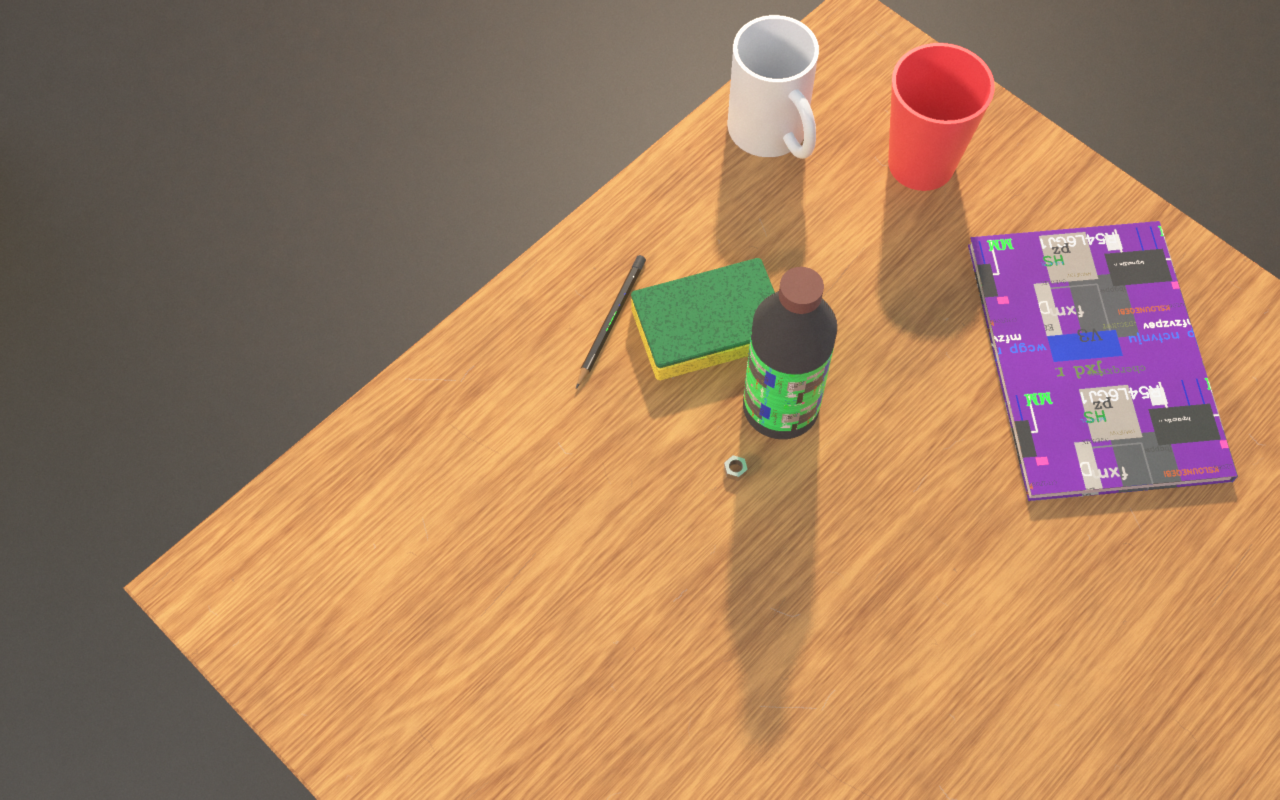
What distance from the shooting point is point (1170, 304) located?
1218 millimetres

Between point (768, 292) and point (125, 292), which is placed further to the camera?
point (125, 292)

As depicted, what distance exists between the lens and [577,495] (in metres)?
1.157

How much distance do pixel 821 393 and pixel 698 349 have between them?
0.107m

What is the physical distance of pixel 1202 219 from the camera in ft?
6.652

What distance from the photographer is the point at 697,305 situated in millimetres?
1202

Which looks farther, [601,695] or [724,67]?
[724,67]

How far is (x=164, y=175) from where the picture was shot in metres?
2.068

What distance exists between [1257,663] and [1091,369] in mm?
253

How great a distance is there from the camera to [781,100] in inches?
48.58

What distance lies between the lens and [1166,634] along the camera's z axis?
3.622 ft

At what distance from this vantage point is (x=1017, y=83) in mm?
2134

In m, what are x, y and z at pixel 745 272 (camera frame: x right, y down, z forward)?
(0.085, -0.103, 1.216)

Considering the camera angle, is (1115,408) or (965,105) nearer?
(1115,408)

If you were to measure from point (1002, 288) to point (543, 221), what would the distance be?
922mm

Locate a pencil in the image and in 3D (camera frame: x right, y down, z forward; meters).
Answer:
(611, 318), at (-0.023, -0.066, 1.219)

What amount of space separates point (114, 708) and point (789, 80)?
3.526 feet

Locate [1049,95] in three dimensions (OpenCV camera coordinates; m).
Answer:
(0.576, -0.428, 2.124)

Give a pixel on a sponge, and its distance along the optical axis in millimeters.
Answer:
(700, 317), 1197 millimeters
